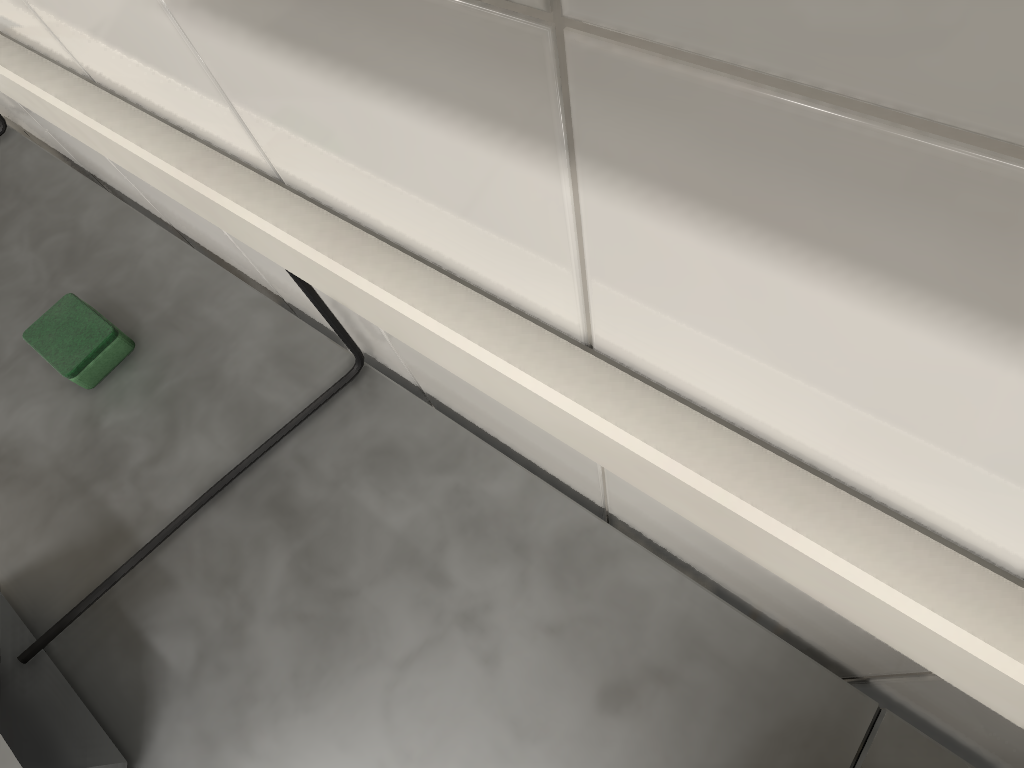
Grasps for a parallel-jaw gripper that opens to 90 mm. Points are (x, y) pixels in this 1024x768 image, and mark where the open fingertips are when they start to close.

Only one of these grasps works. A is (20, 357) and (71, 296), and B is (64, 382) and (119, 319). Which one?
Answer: B

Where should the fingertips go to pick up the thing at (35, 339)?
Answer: [[52, 374], [118, 314]]

